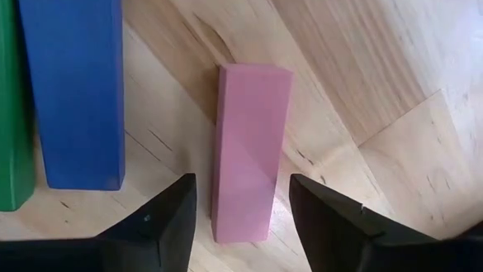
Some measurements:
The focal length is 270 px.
The gap between the jaw tips and the pink block at <248, 146> is about 0.018 m.
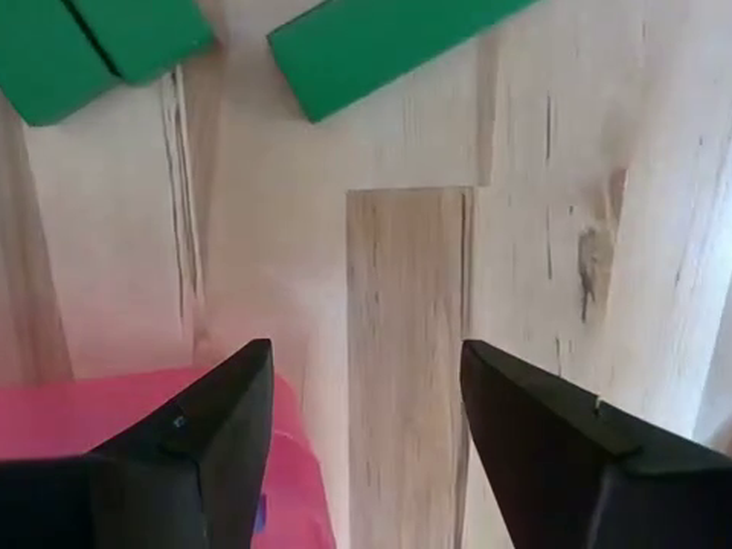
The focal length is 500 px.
The gap between the jaw tips and the pink-red tray at <3, 420> is about 0.124 m.
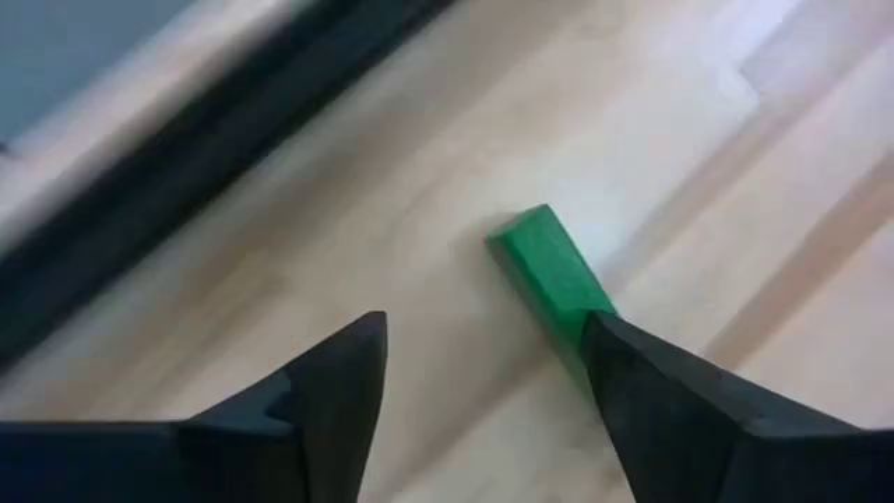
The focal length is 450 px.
The gap between the jaw tips and the green block at <551, 273> is about 0.023 m.
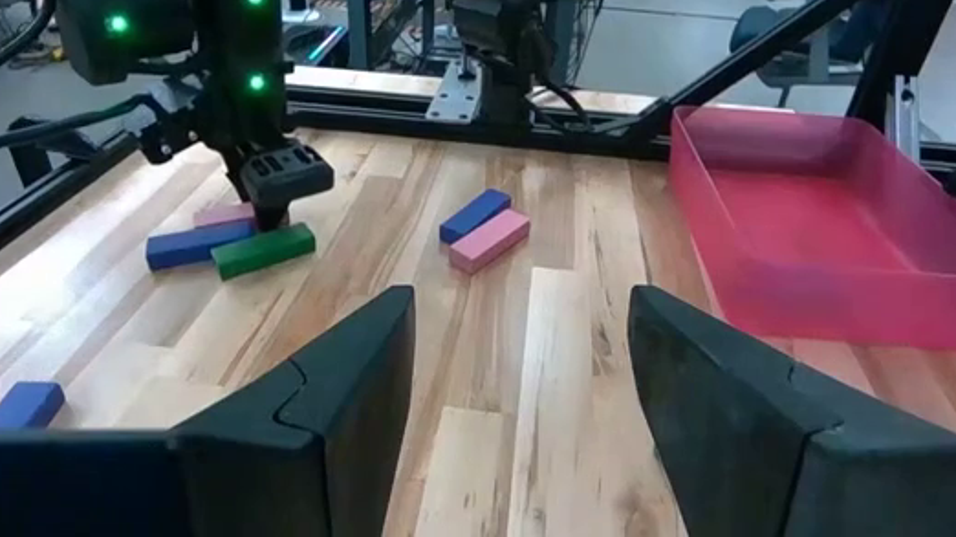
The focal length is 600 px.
The gap between the jaw tips and the green block at <266, 250> is about 0.376 m.
